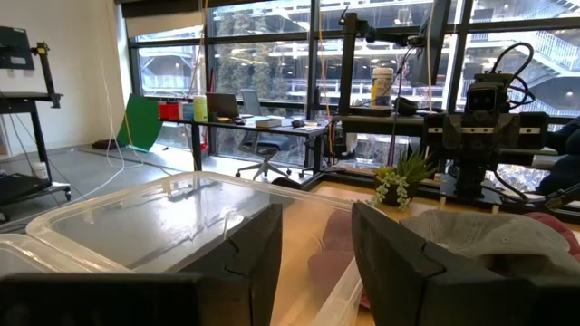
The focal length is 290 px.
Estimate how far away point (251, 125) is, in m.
2.30
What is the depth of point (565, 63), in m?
2.65
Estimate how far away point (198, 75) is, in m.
4.26
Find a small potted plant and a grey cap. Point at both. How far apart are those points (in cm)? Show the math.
Small potted plant: pixel (397, 180), depth ≈ 62.9 cm
Grey cap: pixel (508, 238), depth ≈ 33.7 cm
Difference in the image plane ≈ 5.9 cm
Depth difference = 62.9 − 33.7 = 29.2 cm
Straight-line distance = √(difference in the image plane² + depth difference²) = √(5.9² + 29.2²) = 29.8 cm
